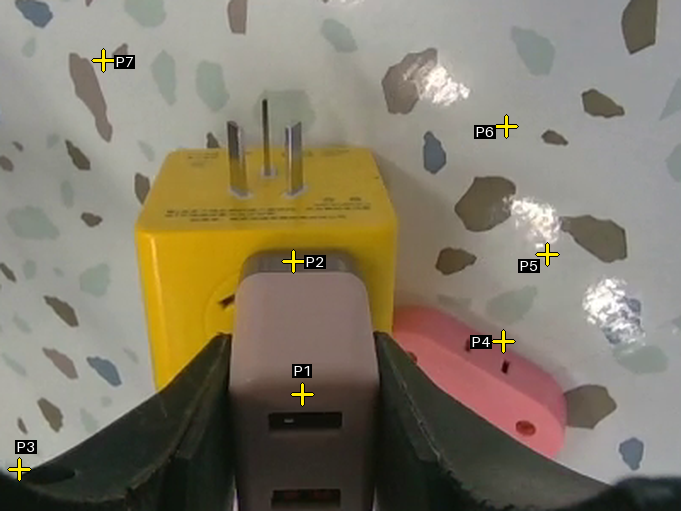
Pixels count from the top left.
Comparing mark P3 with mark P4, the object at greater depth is mark P3.
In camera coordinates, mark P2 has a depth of 5.5 inches.
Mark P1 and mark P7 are 6.2 inches apart.
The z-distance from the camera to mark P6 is 7.1 inches.
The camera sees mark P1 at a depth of 4.5 inches.
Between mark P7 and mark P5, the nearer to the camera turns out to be mark P5.
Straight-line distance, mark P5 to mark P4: 1.3 inches.
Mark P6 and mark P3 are 12.5 inches apart.
